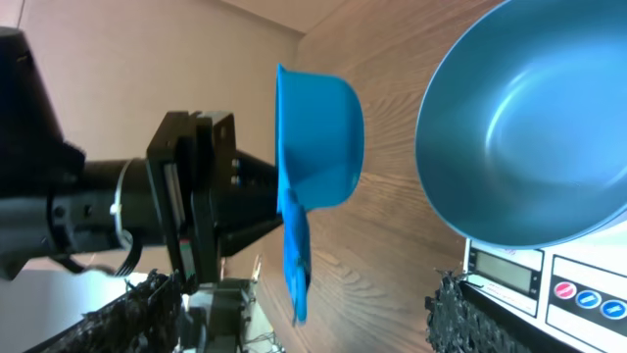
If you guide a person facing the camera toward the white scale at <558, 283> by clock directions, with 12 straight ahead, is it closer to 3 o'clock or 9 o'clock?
9 o'clock
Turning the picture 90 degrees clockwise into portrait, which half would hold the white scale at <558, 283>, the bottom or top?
Bottom
